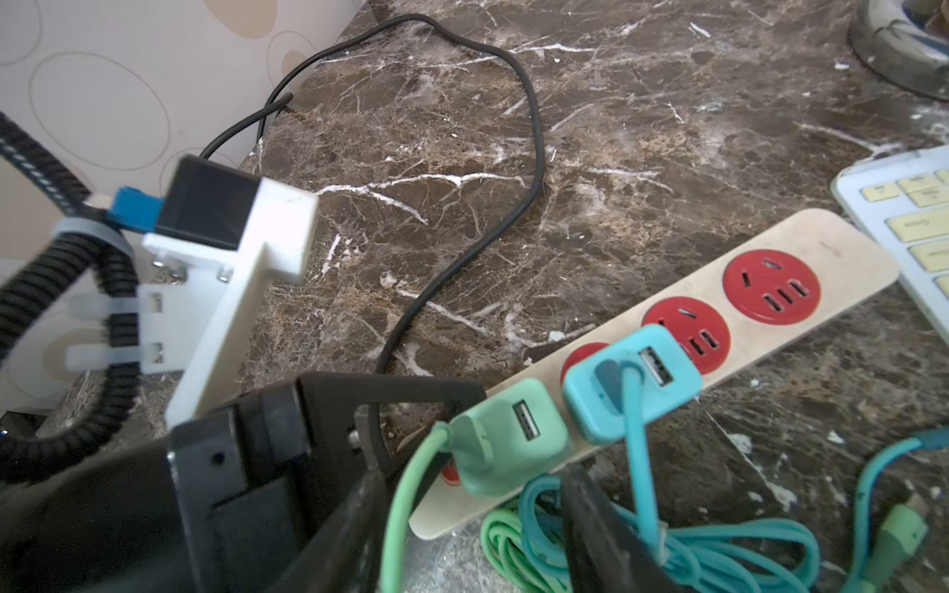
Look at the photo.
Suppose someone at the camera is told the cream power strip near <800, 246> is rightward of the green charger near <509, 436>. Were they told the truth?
Yes
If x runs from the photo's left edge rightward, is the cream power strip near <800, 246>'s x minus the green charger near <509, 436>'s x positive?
Yes
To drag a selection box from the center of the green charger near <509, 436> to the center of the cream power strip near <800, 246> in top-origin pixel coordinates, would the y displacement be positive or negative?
Negative
